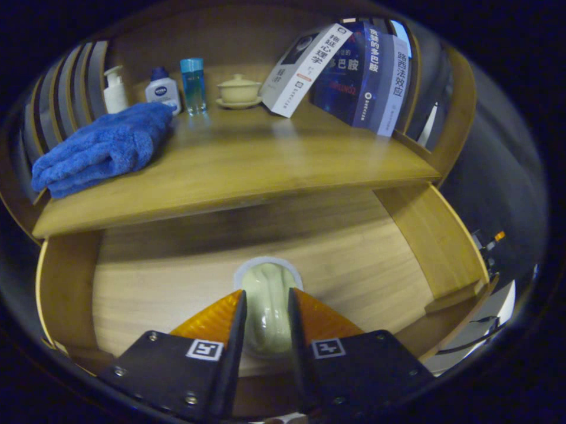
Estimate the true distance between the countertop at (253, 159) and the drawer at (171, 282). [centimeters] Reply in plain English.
In the real scene, the countertop at (253, 159) and the drawer at (171, 282) are separated by 18.3 cm, point to point.
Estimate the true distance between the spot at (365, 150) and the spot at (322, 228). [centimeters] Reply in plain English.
In the real scene, the spot at (365, 150) and the spot at (322, 228) are separated by 13.4 cm, point to point.
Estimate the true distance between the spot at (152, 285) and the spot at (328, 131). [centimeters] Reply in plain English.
In the real scene, the spot at (152, 285) and the spot at (328, 131) are separated by 32.7 cm, point to point.
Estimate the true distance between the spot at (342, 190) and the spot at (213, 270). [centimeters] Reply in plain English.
In the real scene, the spot at (342, 190) and the spot at (213, 270) are separated by 17.0 cm, point to point.
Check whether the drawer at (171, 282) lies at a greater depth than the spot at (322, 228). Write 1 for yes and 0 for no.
0
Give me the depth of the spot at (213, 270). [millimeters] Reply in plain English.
Looking through the camera, the spot at (213, 270) is about 204 mm away.
